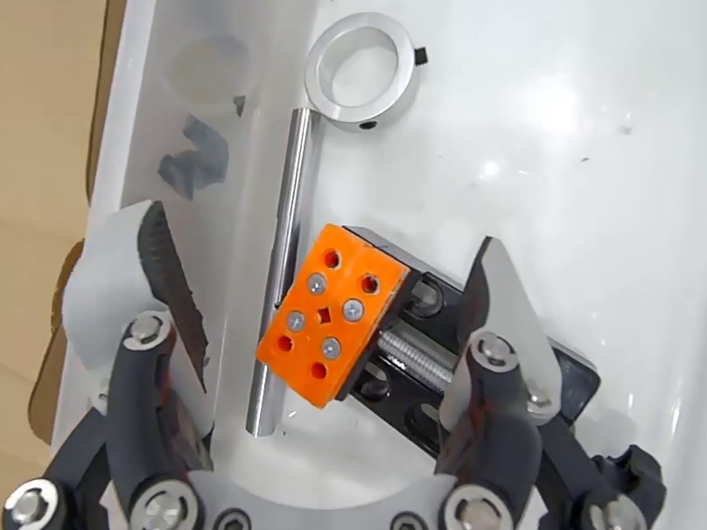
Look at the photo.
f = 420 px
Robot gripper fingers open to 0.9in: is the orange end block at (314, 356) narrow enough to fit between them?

no

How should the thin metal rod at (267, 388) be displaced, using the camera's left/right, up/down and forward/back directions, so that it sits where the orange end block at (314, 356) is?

right: 0.8in, up: 1.0in, back: 1.4in

